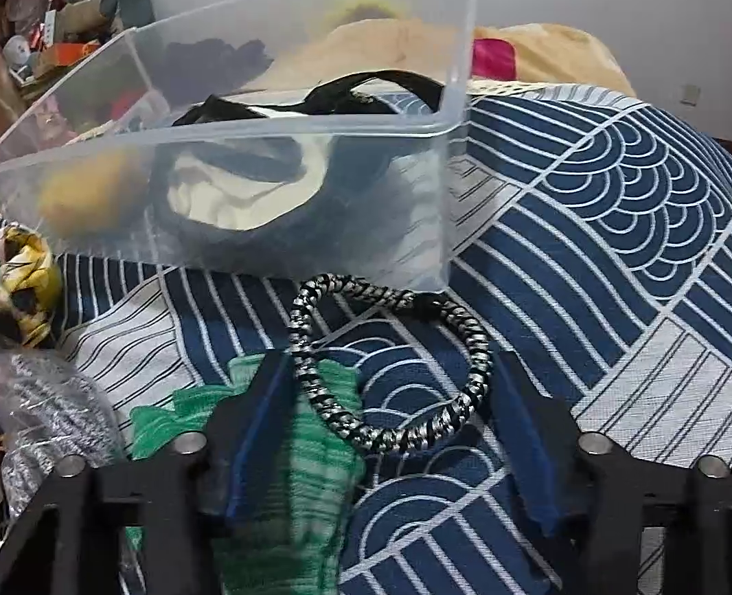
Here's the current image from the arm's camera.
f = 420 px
Input: What depth does the camera see the green striped cloth at pixel (298,524) at? Measure in cm. Digits only.
Output: 10.0
Input: I want to know how far point (535,274) is from the camera. Measure in cm. Digits only.
Output: 13.8
Input: Measure the straight-line distance from the green striped cloth at pixel (298,524) to point (515,411). Measure in cm. Digits only.
Output: 6.3
Input: Does the blue patterned bedspread at pixel (641,229) fall at a range of less than 9cm from the camera? Return a boolean.
Output: false
Input: In terms of distance to the camera, which is greater: point (487,45) or point (677,246)?
Output: point (487,45)
Input: What's the depth of point (535,507) in this frame? Measure in cm. Digits only.
Output: 7.2
